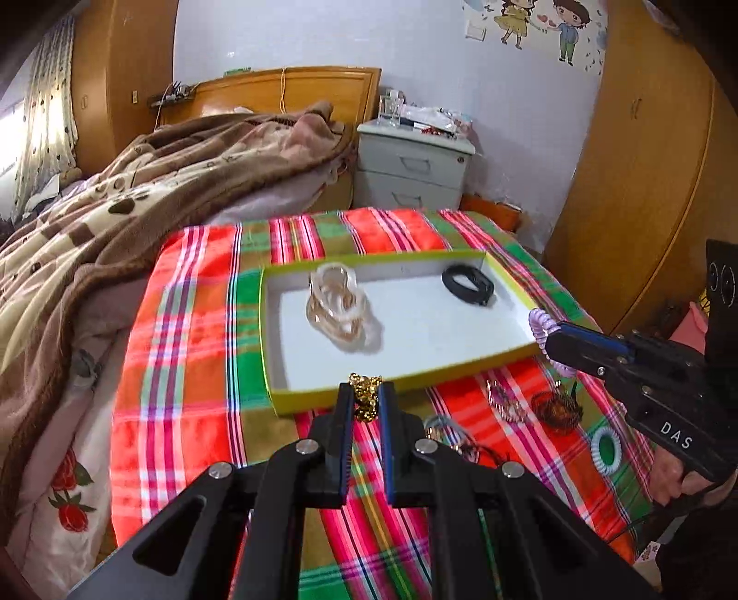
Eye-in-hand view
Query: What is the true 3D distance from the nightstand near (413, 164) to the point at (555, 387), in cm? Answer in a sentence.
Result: Measured in 3D, the distance from the nightstand near (413, 164) to the point at (555, 387) is 85.7 centimetres.
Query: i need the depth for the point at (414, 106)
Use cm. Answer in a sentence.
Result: The point at (414, 106) has a depth from the camera of 91.6 centimetres.
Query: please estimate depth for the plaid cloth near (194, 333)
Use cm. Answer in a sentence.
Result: The camera sees the plaid cloth near (194, 333) at a depth of 24.4 centimetres.
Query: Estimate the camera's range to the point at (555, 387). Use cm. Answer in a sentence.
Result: The distance from the camera to the point at (555, 387) is 24.3 centimetres.
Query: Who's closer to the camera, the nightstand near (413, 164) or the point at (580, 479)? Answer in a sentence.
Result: Measured from the camera, the closer of the nightstand near (413, 164) and the point at (580, 479) is the point at (580, 479).
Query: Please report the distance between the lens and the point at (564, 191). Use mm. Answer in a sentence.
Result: The camera sees the point at (564, 191) at a depth of 1100 millimetres.
